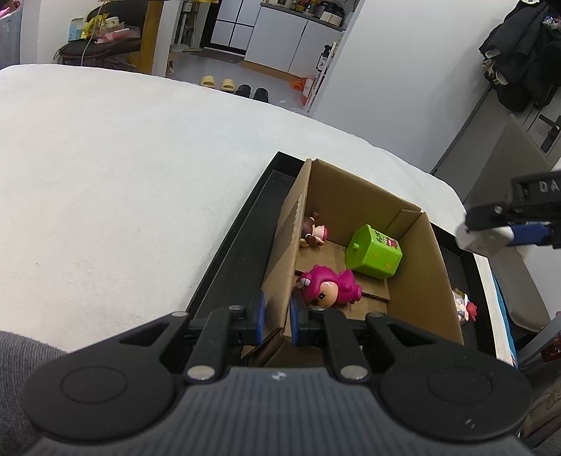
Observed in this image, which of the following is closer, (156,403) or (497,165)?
(156,403)

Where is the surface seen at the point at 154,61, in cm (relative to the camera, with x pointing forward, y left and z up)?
(137.0, 86.0, 119.6)

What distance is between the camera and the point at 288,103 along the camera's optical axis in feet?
6.48

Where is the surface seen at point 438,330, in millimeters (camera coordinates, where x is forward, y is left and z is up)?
(192, -144, -88)

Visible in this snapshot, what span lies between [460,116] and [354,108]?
743 millimetres

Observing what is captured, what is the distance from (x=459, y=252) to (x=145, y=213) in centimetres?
56.1

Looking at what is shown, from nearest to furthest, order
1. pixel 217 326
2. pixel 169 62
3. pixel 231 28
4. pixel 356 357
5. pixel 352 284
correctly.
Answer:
pixel 356 357, pixel 217 326, pixel 352 284, pixel 169 62, pixel 231 28

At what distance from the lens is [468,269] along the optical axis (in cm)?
41.3

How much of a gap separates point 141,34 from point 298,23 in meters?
1.68

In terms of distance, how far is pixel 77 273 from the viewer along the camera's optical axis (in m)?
0.20

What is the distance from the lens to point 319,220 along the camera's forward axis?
1.043 feet

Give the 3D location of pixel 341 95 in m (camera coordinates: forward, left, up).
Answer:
(1.432, -0.393, 0.858)

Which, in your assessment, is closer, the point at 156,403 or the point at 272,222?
the point at 156,403

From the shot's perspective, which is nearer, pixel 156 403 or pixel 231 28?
pixel 156 403

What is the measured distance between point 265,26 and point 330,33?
2.191 ft

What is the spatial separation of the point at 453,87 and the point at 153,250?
179.0cm

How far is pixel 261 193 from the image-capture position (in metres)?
0.37

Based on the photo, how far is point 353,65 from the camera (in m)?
1.27

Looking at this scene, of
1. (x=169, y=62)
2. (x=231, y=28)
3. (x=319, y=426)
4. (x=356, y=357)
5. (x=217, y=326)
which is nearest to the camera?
(x=319, y=426)

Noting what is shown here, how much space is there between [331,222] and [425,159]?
1680 mm

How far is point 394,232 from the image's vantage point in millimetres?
309

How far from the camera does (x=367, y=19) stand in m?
1.03

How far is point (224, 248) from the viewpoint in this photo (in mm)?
260
